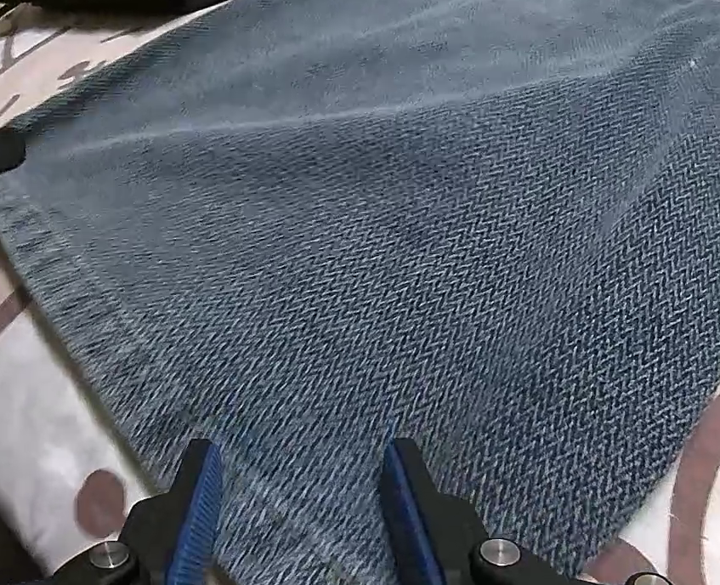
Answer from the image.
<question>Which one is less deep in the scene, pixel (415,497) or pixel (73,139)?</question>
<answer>pixel (415,497)</answer>
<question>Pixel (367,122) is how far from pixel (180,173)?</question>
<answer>2.9 in</answer>
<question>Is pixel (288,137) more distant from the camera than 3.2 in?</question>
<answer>yes</answer>
